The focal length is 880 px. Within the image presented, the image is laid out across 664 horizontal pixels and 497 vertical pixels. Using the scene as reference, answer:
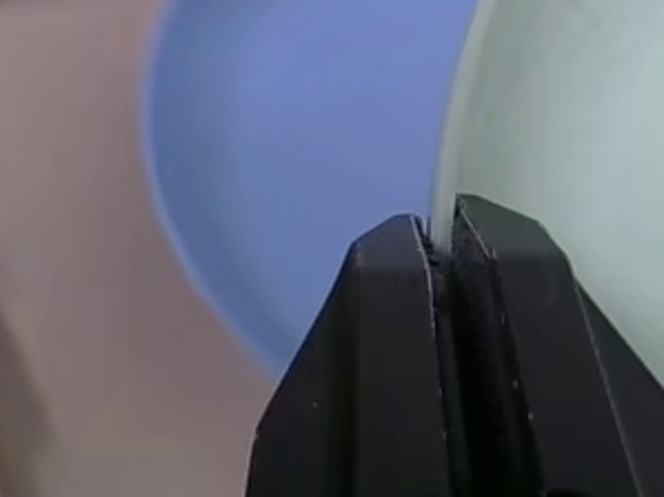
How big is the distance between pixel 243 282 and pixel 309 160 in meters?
0.04

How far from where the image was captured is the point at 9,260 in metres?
0.21

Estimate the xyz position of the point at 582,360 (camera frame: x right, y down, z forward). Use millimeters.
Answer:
(19, 9, 68)

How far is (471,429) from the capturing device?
0.07 metres

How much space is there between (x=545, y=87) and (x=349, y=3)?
144 millimetres

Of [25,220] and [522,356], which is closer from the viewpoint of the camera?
[522,356]

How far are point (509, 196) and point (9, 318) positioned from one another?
136 mm

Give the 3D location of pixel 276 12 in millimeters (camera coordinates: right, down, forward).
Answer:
(-15, -68, 248)

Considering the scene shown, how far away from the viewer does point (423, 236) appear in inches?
3.51

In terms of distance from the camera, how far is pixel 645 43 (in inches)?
4.96

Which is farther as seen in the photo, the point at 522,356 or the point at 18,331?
the point at 18,331

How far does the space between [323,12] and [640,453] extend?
0.21m

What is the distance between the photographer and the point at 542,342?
0.227ft

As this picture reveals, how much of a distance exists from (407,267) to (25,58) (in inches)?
7.57

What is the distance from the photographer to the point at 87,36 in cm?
24.5

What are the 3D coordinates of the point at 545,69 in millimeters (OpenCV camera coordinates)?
(30, -25, 120)

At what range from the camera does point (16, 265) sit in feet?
0.70

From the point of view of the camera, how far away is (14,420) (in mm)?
198

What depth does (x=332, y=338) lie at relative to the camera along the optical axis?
74 mm
